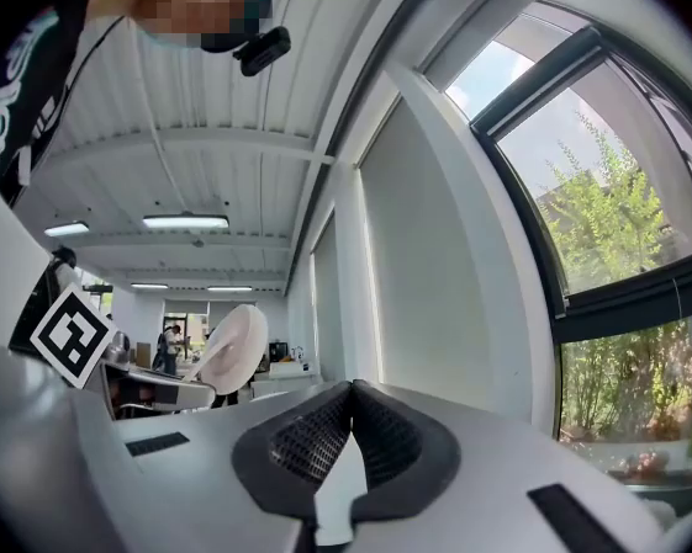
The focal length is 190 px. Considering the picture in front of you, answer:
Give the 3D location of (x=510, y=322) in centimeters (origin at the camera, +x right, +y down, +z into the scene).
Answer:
(39.3, 10.4, 35.3)

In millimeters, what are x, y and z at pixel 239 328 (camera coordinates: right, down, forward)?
(-143, 68, 227)

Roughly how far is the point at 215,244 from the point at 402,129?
3.203m

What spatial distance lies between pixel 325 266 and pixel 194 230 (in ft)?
7.825

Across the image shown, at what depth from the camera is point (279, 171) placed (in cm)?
199.1

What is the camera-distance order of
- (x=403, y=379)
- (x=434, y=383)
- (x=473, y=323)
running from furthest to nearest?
(x=403, y=379)
(x=434, y=383)
(x=473, y=323)

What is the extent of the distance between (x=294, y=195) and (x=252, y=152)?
0.765 metres

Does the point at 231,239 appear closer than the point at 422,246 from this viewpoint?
No

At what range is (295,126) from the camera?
1.572 meters

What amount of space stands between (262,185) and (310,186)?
0.673 m

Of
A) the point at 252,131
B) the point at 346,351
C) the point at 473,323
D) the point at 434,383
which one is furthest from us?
the point at 252,131

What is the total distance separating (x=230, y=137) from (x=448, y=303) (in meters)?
2.213

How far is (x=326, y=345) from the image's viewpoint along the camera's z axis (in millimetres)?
2325

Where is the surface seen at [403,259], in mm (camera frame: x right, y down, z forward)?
(316, -96, 997)

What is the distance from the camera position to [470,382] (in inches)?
22.26

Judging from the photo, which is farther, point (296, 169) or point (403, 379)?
point (296, 169)

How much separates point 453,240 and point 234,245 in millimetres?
3290

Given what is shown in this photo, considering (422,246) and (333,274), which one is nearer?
(422,246)

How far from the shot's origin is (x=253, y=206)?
8.056 feet

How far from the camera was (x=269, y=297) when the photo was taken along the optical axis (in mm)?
3993

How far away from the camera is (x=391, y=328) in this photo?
1.069 meters

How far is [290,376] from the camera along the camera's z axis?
186.2 centimetres

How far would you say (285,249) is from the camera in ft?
10.768
